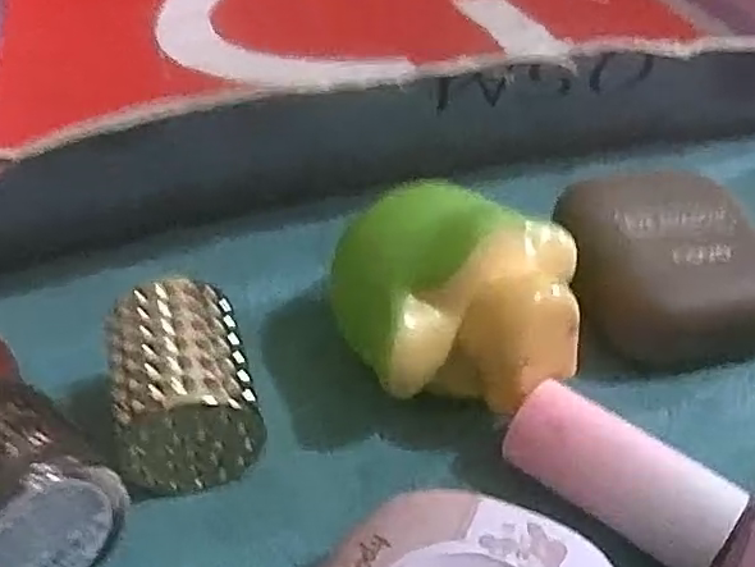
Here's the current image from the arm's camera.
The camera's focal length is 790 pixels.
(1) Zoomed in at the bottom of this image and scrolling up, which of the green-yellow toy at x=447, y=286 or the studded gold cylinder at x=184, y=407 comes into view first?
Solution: the studded gold cylinder
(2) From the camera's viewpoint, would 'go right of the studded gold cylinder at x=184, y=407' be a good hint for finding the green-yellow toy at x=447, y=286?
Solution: yes
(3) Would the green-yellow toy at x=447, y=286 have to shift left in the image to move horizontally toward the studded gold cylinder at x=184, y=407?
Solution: yes
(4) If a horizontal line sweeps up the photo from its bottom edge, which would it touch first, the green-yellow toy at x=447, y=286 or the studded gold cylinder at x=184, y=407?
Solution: the studded gold cylinder
